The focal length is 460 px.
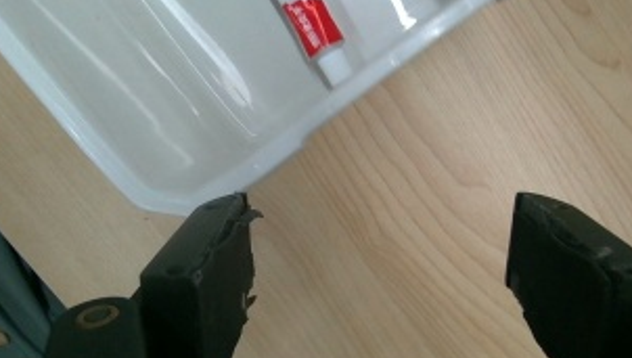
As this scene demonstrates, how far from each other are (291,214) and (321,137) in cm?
4.8

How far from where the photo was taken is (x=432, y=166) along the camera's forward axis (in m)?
0.258

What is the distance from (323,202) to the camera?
0.266 m

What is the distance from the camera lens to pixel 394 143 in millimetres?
258

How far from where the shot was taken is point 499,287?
0.267 m

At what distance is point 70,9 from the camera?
0.259 meters

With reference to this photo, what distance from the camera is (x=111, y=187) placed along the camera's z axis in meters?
0.274

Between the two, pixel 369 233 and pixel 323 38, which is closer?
pixel 323 38

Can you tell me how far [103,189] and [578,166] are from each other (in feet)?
0.908

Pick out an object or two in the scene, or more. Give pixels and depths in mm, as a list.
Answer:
- tube (306, 17): 229 mm

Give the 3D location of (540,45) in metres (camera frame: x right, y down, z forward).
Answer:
(0.123, -0.073, 0.243)

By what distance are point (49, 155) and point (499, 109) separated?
259mm

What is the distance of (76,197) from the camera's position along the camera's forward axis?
27.7 cm

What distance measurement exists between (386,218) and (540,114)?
0.345 feet

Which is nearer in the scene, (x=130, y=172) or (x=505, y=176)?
(x=130, y=172)

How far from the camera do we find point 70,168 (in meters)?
0.274

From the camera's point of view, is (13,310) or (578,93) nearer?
(578,93)

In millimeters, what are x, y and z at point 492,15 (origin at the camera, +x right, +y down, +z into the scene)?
(96, -88, 243)
